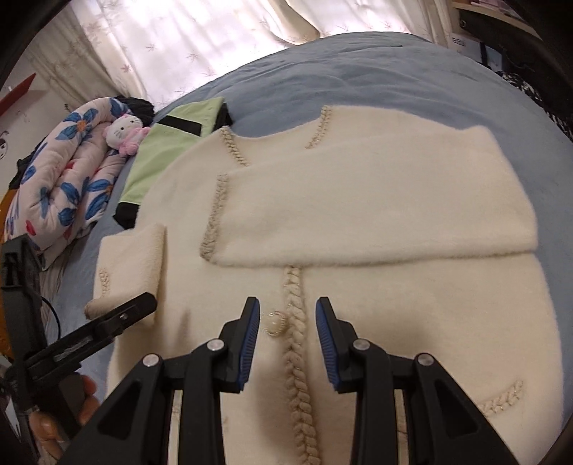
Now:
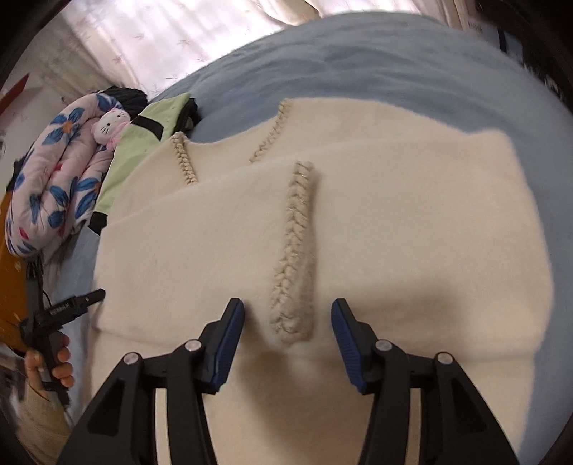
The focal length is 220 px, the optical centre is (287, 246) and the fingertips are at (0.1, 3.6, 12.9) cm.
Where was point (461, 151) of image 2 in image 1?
[458, 140]
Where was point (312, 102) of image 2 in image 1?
[348, 109]
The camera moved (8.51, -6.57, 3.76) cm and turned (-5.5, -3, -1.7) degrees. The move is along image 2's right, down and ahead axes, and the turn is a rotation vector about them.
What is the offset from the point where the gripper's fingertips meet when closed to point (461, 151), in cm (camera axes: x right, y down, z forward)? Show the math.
In image 1: (458, 140)
Lens distortion: too large to triangulate
Depth ≈ 12.9 cm
Right of the camera ≈ 14.8 cm
Down from the camera ≈ -8.1 cm
Offset = (right, down, depth) − fingertips = (14.8, -8.1, 12.9) − (0.1, 3.6, 12.9) = (14.7, -11.7, 0.0) cm
Would closing now pinch that exact spot? no
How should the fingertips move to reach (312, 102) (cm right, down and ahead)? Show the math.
In image 1: (348, 109)
Lens distortion: too large to triangulate
Depth ≈ 22.1 cm
Right of the camera ≈ 3.0 cm
Down from the camera ≈ -17.2 cm
Offset = (right, down, depth) − fingertips = (3.0, -17.2, 22.1) − (0.1, 3.6, 12.9) = (2.9, -20.8, 9.2) cm
Would closing now pinch that exact spot? no
